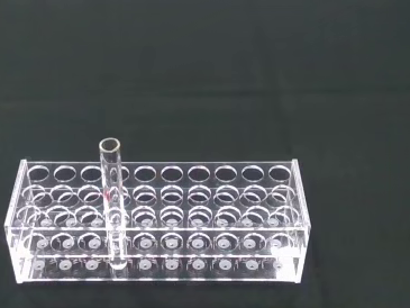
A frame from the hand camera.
Between the spot at 406,220 and the test tube at 111,205, the one that lies farther from the camera is the spot at 406,220.
The camera sees the spot at 65,226 at a depth of 62.7cm.
The image puts the spot at 130,162 at a depth of 65.4cm.
Between the test tube at 111,205 and the spot at 130,162, the distance is 10.2cm.
The Euclidean distance from the spot at 108,215 to the spot at 198,193 measures 11.8cm.
Comparing how far the spot at 108,215 and the spot at 243,170 are from the camera, the nearer is the spot at 108,215.
